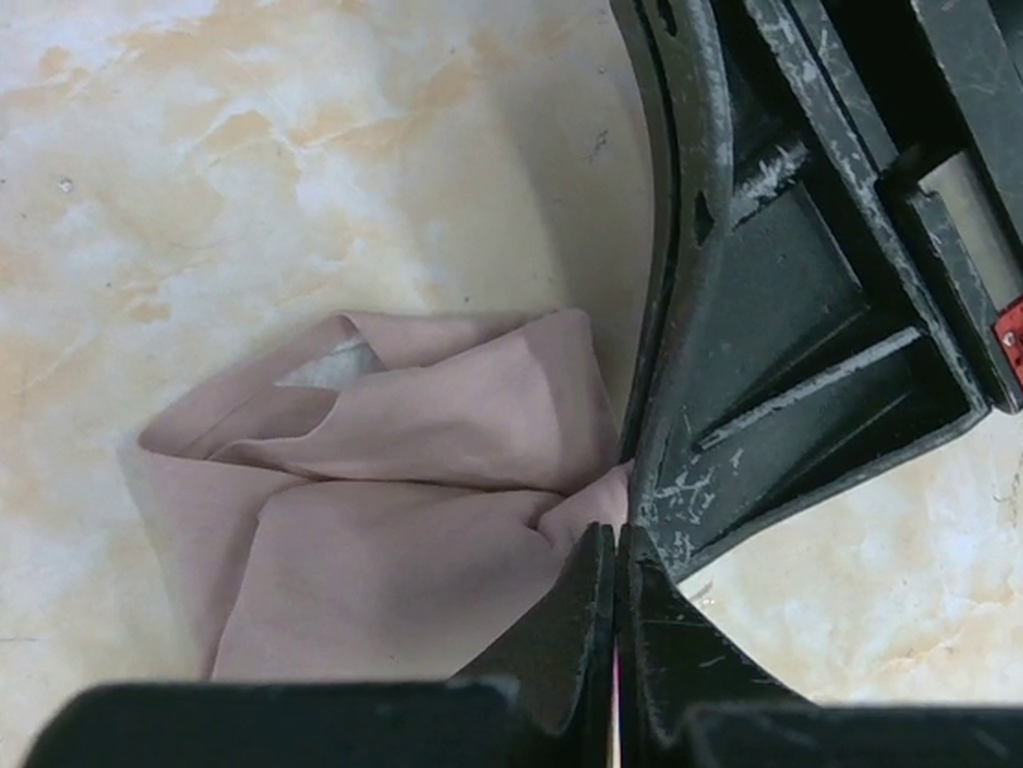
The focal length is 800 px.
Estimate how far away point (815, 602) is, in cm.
22.6
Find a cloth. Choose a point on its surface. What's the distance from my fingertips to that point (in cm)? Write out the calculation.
Where the fingertips would meet: at (616, 547), depth ≈ 14.9 cm
Cloth: at (383, 479), depth ≈ 18.3 cm
Forward = object depth − fingertip depth = 18.3 − 14.9 = 3.4 cm
Right of the fingertips ≈ -5.4 cm
Down from the fingertips ≈ -1.1 cm
Straight-line distance = √(forward² + right² + down²) = √(3.4² + (-5.4)² + (-1.1)²) = 6.5 cm
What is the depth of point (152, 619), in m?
0.161
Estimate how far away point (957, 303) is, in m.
0.135
